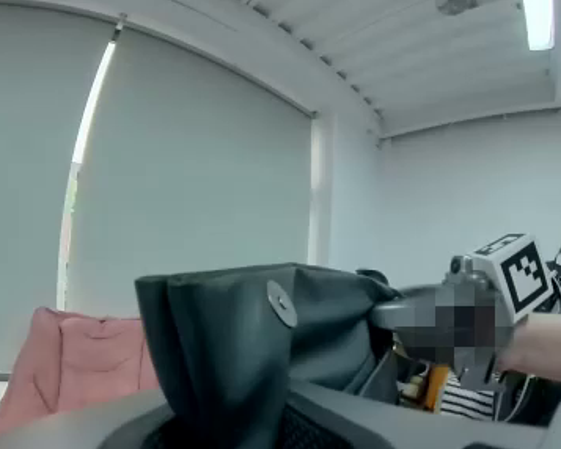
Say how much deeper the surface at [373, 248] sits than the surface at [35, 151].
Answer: approx. 1.88 meters
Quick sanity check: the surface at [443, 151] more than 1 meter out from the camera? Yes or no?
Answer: yes
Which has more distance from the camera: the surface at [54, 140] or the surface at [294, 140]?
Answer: the surface at [294, 140]
